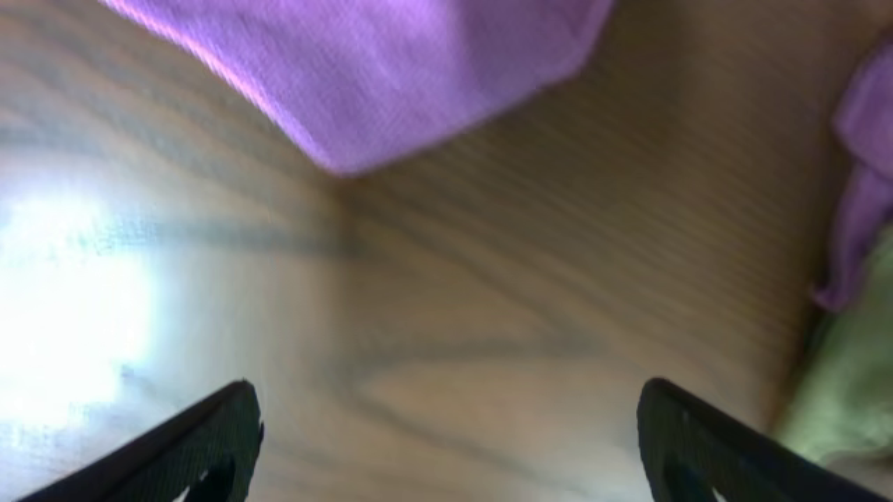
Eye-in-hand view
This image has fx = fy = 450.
Q: what sideways move puts the gripper in line with the green cloth located at [835, 424]? In cm, please.
A: 18.4 to the right
Q: Project the fingertip-to-green cloth located at [835, 424] vector onto the approach axis: how long is it? In cm, please. Number only.
A: 8.7
